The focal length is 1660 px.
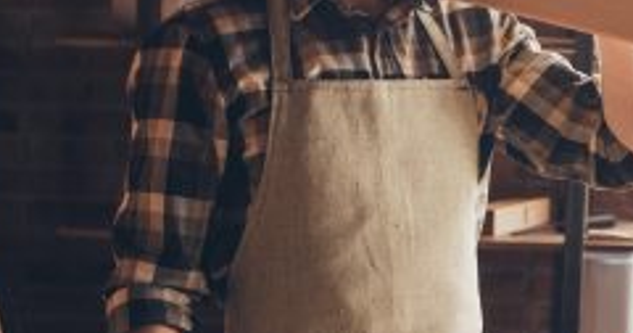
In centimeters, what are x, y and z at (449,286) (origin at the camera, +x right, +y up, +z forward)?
(17, -15, 206)

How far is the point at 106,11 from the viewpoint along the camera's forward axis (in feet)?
12.7

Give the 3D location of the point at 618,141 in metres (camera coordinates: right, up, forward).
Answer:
(0.38, 0.03, 2.06)

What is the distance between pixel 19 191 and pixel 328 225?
80.5 inches

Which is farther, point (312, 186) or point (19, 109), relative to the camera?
point (19, 109)

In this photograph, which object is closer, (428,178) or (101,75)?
(428,178)

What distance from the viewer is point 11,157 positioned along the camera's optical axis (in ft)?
12.8

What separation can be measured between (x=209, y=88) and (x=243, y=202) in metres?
0.15

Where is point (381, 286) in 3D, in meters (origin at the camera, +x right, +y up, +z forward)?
(0.08, -0.15, 2.01)

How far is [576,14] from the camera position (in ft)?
5.77

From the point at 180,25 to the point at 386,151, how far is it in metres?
0.30

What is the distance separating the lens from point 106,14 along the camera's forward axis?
3.88 meters

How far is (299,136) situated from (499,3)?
11.3 inches

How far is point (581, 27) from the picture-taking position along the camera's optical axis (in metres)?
1.76

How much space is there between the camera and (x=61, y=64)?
3.89 m

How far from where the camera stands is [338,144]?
2.01m

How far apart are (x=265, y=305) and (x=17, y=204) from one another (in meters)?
2.03

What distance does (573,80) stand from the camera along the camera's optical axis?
2103 mm

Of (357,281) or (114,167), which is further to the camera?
(114,167)

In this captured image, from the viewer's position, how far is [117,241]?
1883 mm

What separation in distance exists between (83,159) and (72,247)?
0.21 meters
